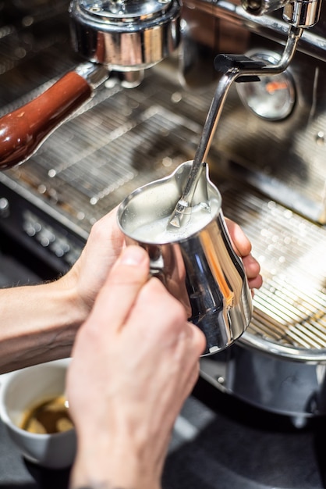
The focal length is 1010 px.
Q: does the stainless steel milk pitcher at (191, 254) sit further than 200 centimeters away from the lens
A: nope
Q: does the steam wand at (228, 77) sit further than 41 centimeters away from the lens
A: yep
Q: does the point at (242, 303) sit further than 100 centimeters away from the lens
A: nope
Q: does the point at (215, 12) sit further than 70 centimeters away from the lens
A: yep
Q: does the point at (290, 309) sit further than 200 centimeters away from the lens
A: nope
